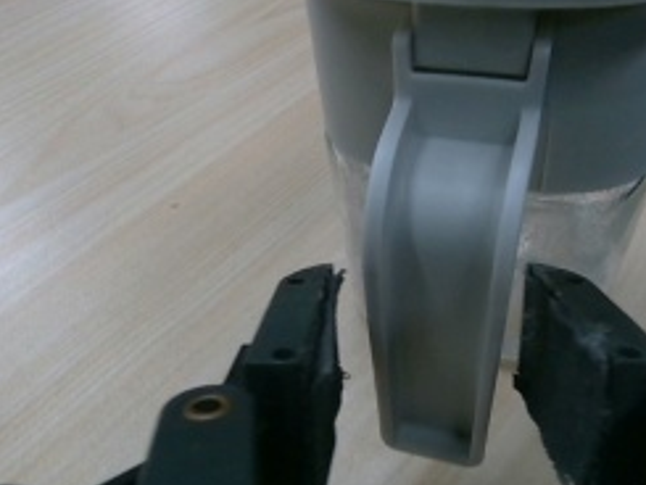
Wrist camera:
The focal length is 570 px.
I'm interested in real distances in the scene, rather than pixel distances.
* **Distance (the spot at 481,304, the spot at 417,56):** 39 millimetres
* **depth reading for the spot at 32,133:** 267 millimetres
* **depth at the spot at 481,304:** 75 millimetres
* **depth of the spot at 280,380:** 73 millimetres
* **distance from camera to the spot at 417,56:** 88 millimetres
